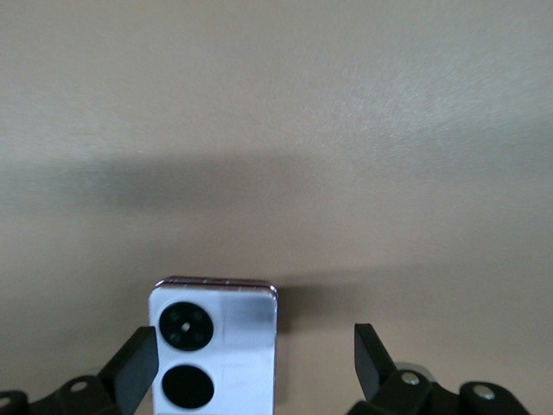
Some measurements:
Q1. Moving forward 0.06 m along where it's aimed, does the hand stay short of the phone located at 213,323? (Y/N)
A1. N.

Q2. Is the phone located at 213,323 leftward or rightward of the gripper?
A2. Left, I think.

